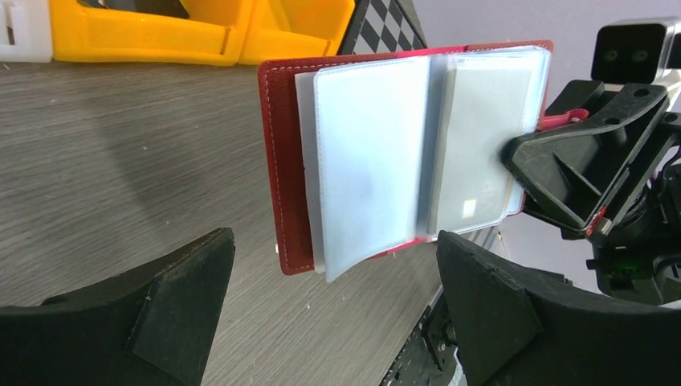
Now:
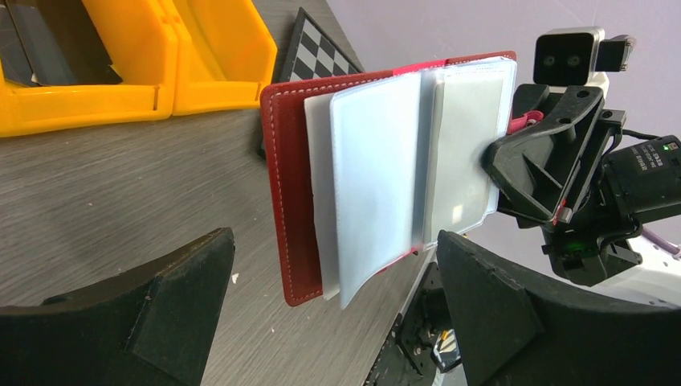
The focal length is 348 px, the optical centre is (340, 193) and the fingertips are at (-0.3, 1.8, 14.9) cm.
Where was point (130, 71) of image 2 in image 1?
[199, 7]
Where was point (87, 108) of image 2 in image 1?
[153, 41]
